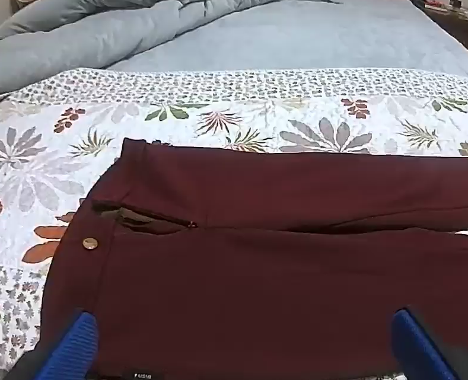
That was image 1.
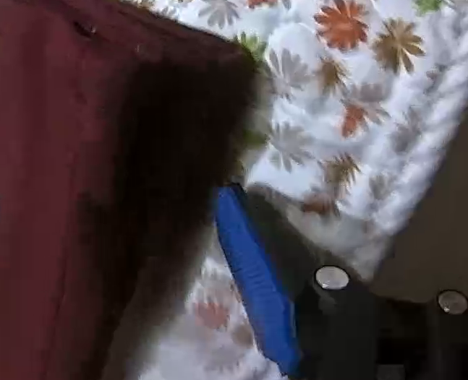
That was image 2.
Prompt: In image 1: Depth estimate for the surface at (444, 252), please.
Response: ~39.9 centimeters

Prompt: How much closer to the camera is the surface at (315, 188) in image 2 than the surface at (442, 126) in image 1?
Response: 51.3 centimeters

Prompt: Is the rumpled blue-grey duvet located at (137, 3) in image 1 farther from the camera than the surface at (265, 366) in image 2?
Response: yep

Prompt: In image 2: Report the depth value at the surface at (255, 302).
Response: ~9.7 centimeters

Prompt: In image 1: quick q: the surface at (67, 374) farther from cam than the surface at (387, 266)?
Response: nope

